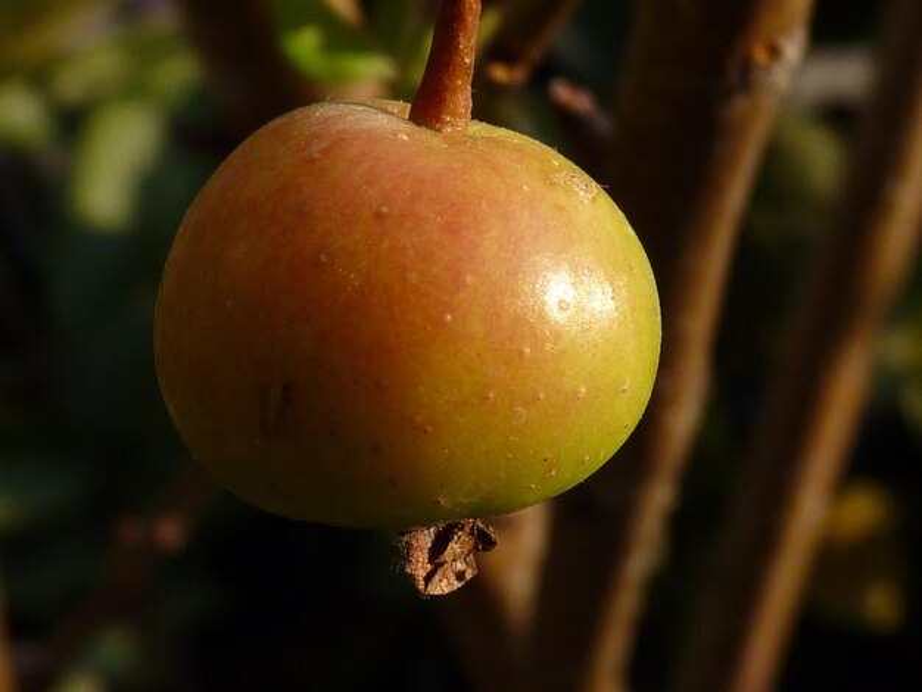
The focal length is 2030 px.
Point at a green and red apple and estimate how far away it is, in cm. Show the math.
Position in the image: (402, 323)
Endpoints: (159, 309), (659, 332)
Size in the image = sqrt((659 - 159)**2 + (332 - 309)**2) = 501 px
True size ~ 2.8 cm
Depth = focal length * true size / size in the image = 2030 * 2.8 / 501 = 11.3 cm
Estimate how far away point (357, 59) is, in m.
0.145
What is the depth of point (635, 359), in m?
0.118
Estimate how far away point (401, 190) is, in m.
0.113
